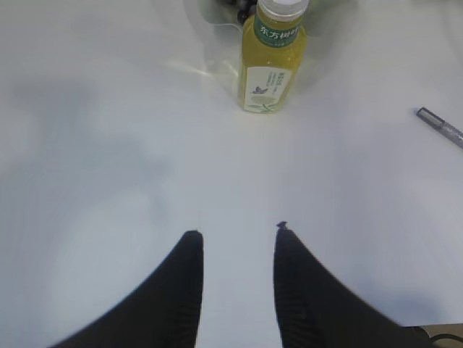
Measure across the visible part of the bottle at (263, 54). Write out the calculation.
True size ≈ 5.7 cm
Edges: (242, 53), (302, 57)
Size in the image = √((302 - 242)² + (57 - 53)²) = 60 px
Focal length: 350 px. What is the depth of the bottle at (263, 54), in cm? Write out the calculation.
Depth = focal length × true size / size in the image = 350 × 5.7 / 60 = 33.2 cm
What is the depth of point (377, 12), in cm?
50.1
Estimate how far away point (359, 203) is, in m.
0.441
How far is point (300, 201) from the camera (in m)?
0.440
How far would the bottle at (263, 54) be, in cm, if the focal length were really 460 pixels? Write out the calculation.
Depth = focal length × true size / size in the image = 460 × 5.7 / 60 = 43.7 cm
